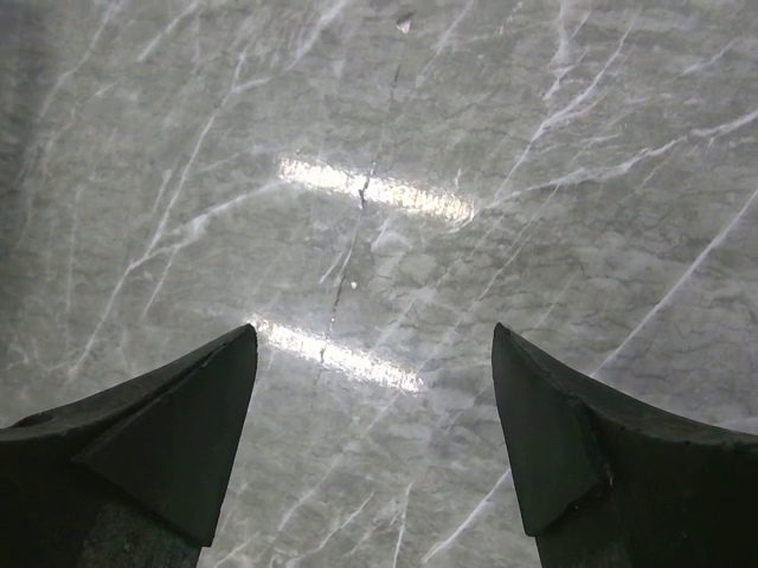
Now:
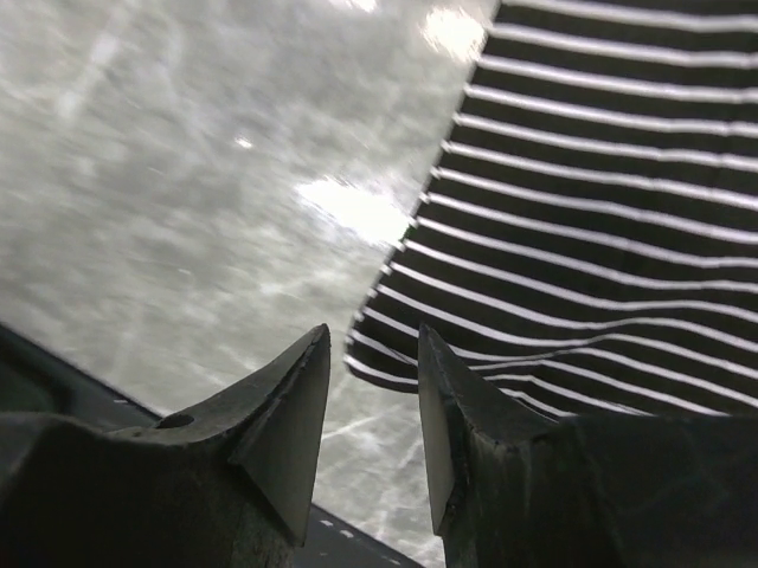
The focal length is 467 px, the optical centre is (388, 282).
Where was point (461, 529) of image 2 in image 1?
on the gripper
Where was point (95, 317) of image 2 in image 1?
hidden
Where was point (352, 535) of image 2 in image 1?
out of view
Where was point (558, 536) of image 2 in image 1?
on the gripper
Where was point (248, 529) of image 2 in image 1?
on the gripper
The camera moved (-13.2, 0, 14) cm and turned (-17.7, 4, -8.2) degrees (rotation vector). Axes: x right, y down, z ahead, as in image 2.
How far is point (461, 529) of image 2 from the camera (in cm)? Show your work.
In image 1: it moves with the camera, so can't triangulate
Estimated depth ≈ 6.6 cm
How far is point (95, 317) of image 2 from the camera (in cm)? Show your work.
In image 1: hidden, so can't triangulate
Estimated depth ≈ 22.6 cm
